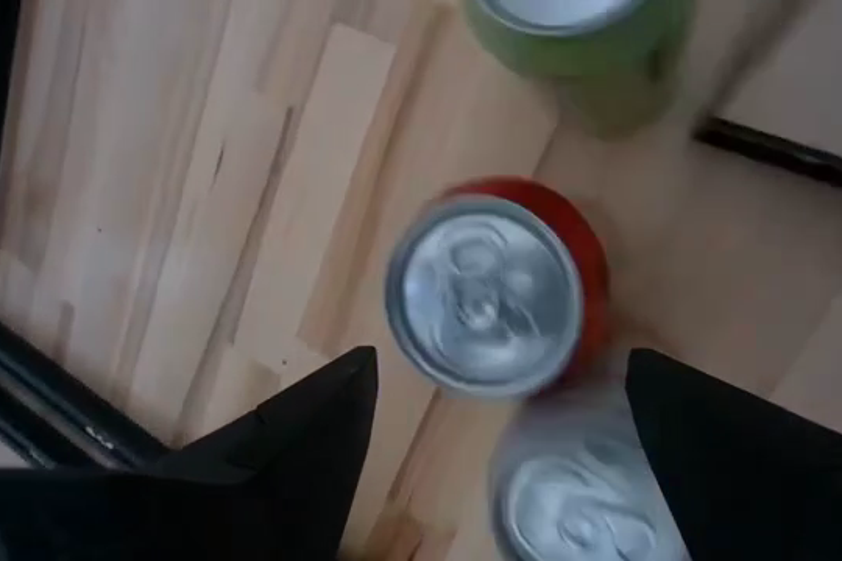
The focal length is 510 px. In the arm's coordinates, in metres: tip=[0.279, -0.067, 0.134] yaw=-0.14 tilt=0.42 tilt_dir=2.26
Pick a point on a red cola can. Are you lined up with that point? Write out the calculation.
Red cola can: at (496, 289)
Going straight down, the gripper lands at: (532, 347)
Offset right in the picture ≈ -0.010 m
Offset up in the picture ≈ 0.016 m
Picture right, in the arm's axes = (cos(yaw), sin(yaw)) = (cos(-0.14), sin(-0.14)) = (0.990, -0.140)
Picture up, in the arm's axes = (-sin(yaw), cos(yaw)) = (0.140, 0.990)
Move = offset right * picture right + offset up * picture up = -0.010 * (0.990, -0.140) + 0.016 * (0.140, 0.990) = (-0.008, 0.017) m
Target = tip + move = (0.279, -0.067) + (-0.008, 0.017) = (0.271, -0.050) m
Length of the move = sqrt((-0.008)^2 + 0.017^2) = 0.019 m
Lined up (within 0.02 m)? 0.019 < 0.02, so yes
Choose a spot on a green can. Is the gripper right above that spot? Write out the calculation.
Green can: at (582, 39)
Going straight down, the gripper lands at: (532, 347)
Offset right in the picture ≈ 0.012 m
Offset up in the picture ≈ 0.078 m
Picture right, in the arm's axes = (cos(yaw), sin(yaw)) = (cos(-0.14), sin(-0.14)) = (0.990, -0.140)
Picture up, in the arm's axes = (-sin(yaw), cos(yaw)) = (0.140, 0.990)
Move = offset right * picture right + offset up * picture up = 0.012 * (0.990, -0.140) + 0.078 * (0.140, 0.990) = (0.023, 0.076) m
Target = tip + move = (0.279, -0.067) + (0.023, 0.076) = (0.302, 0.009) m
Length of the move = sqrt(0.023^2 + 0.076^2) = 0.079 m
Lined up (within 0.02 m)? 0.079 >= 0.02, so no
